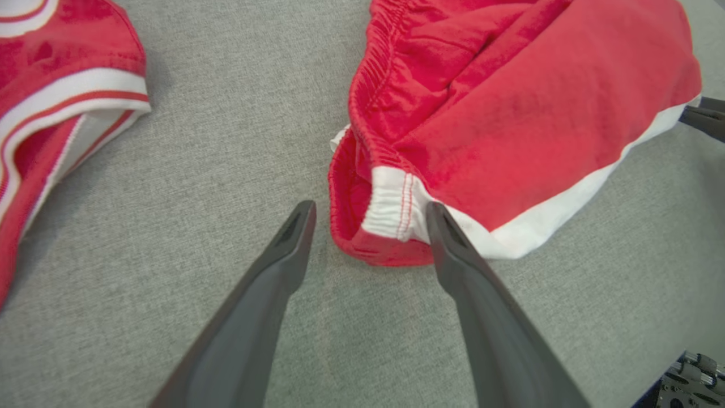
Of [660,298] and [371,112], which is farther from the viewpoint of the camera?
[660,298]

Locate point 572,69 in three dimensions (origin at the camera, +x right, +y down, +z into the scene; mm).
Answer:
(102, -61, 131)

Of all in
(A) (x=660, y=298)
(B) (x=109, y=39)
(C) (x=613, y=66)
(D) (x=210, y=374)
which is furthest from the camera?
(A) (x=660, y=298)

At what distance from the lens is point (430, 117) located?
0.132m

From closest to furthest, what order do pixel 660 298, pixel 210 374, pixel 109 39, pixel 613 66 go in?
pixel 210 374 → pixel 109 39 → pixel 613 66 → pixel 660 298

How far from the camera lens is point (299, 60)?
0.541ft

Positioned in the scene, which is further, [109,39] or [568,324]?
[568,324]

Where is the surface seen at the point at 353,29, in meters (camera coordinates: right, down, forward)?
(-0.006, -0.110, 0.181)

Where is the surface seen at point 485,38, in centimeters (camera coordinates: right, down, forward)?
(6.5, -8.3, 14.4)

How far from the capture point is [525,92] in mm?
127

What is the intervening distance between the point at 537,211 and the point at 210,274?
15.8cm

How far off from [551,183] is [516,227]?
0.029 meters

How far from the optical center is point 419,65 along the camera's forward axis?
142 millimetres

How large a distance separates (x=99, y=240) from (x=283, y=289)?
0.335ft

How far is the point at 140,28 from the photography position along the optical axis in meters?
0.157

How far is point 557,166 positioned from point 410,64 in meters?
0.090

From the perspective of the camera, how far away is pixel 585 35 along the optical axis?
133 millimetres

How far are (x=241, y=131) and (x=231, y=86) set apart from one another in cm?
2.9

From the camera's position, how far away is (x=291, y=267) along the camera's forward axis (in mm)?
81

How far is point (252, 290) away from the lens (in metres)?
0.068

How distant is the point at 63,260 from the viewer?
11.2 centimetres

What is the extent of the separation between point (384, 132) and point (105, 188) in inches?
5.22
